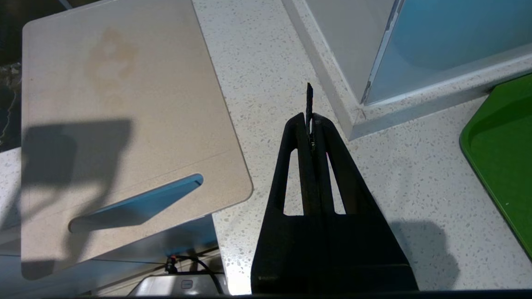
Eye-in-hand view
How much is the width of the cutting board, in cm? Round it. Tell me briefly.
Approximately 25 cm.
camera to the dark green tray distance pls
(Unit: cm) Round it. Tell me briefly.
Depth: 33 cm.
